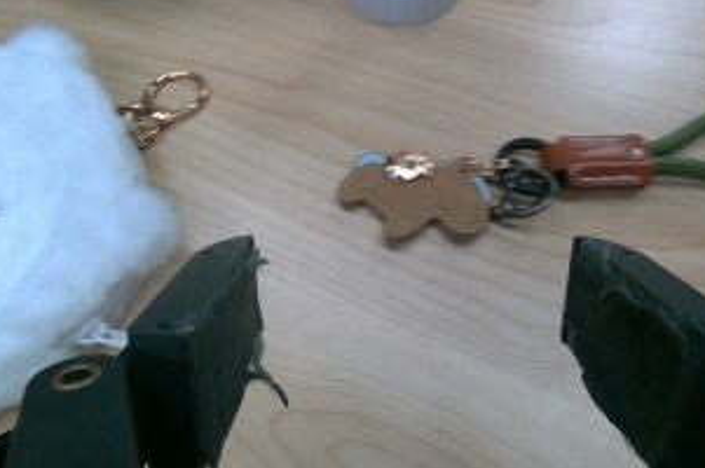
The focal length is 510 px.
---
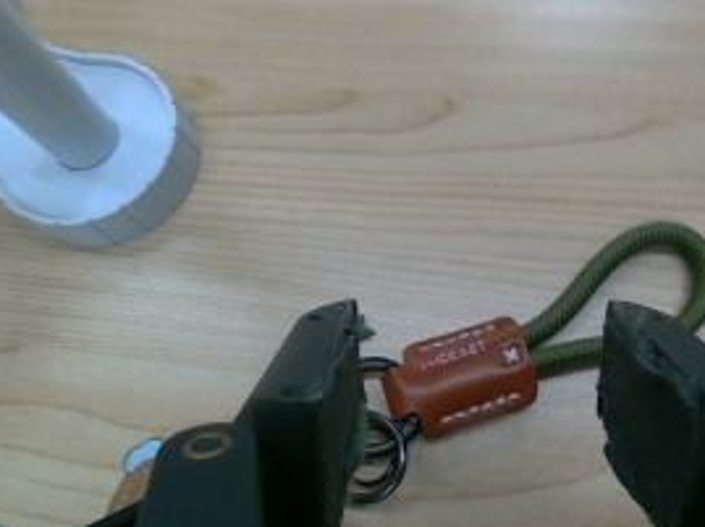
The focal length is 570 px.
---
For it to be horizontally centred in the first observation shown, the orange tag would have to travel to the left.
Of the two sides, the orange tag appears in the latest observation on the right.
